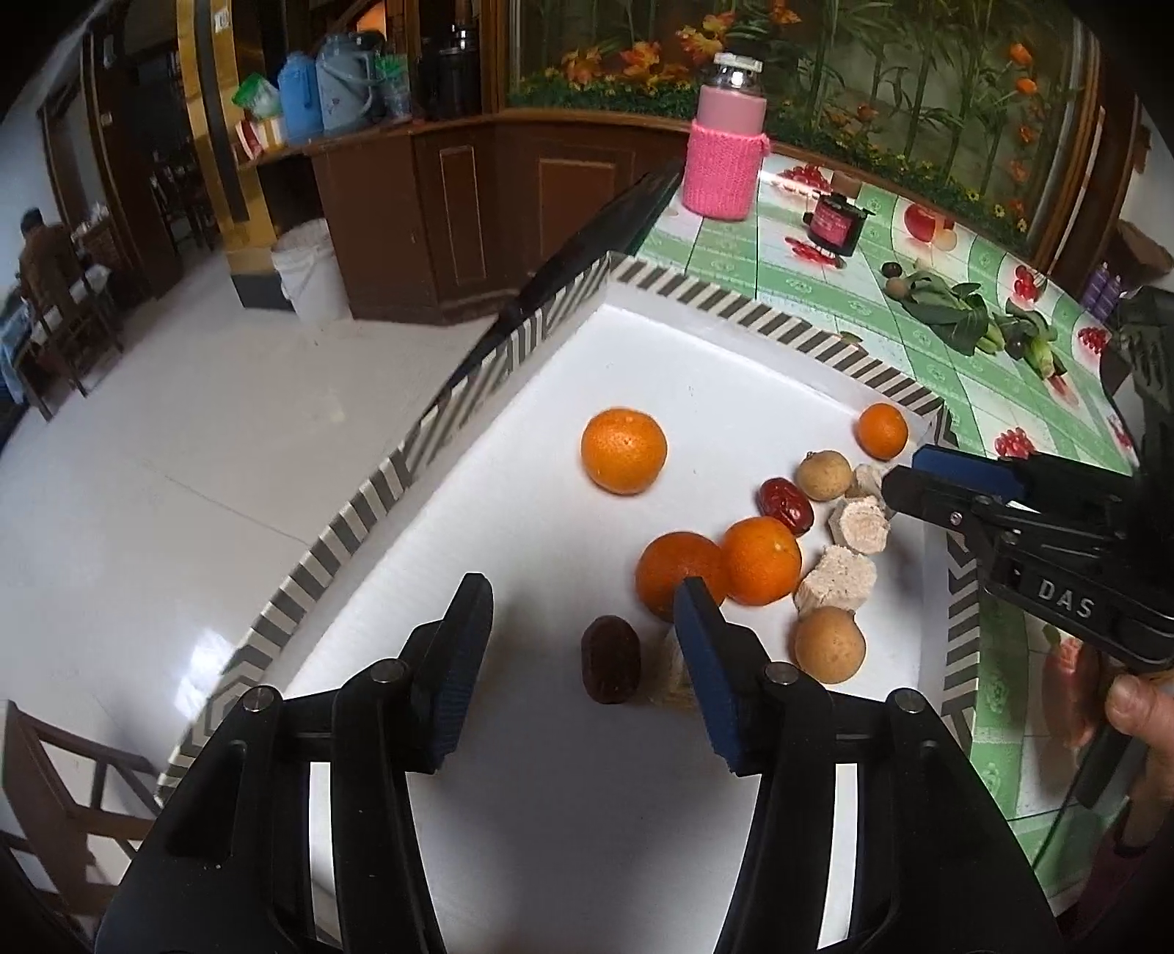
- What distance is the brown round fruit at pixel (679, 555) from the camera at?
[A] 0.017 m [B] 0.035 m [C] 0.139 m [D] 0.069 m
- C
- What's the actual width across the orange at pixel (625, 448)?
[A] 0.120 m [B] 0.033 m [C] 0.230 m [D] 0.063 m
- B
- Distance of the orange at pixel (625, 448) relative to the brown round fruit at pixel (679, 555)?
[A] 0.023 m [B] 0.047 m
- B
